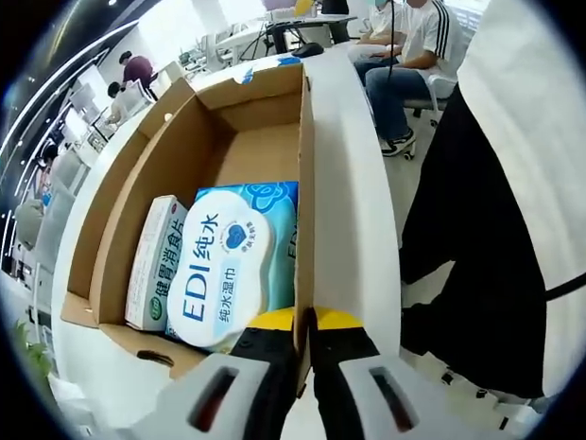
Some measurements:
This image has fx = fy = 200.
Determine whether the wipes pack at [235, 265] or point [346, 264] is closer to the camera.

Closer: the wipes pack at [235, 265]

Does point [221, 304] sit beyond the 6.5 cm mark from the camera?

Yes.

